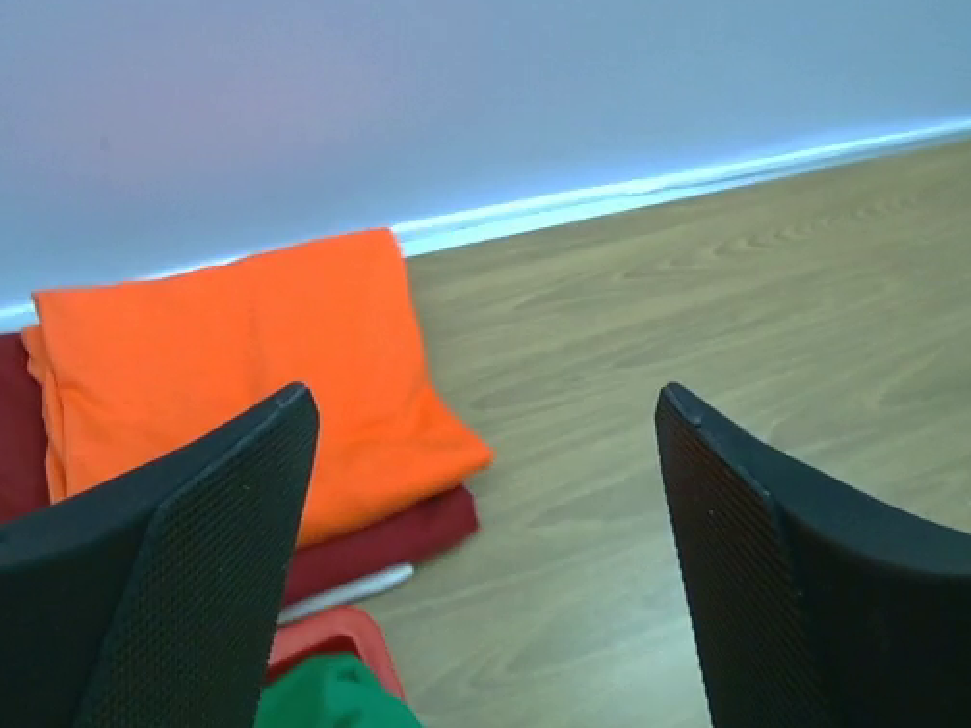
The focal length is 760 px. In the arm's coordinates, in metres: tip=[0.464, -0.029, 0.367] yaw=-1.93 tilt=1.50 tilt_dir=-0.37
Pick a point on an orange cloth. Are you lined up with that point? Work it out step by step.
Orange cloth: pixel (143, 364)
Going straight down, the gripper lands at: (417, 694)
Gap right in the image ≈ -0.180 m
Gap up in the image ≈ 0.167 m
Image right, in the arm's axes = (cos(yaw), sin(yaw)) = (cos(-1.93), sin(-1.93)) = (-0.352, -0.936)
Image up, in the arm's axes = (-sin(yaw), cos(yaw)) = (0.936, -0.352)
Move = gap right * image right + gap up * image up = -0.180 * (-0.352, -0.936) + 0.167 * (0.936, -0.352) = (0.220, 0.110) m
New position = tip + move = (0.464, -0.029) + (0.220, 0.110) = (0.684, 0.081) m
Length of the move = sqrt(0.220^2 + 0.110^2) = 0.246 m
Lined up (within 0.02 m)? 0.246 >= 0.02, so no
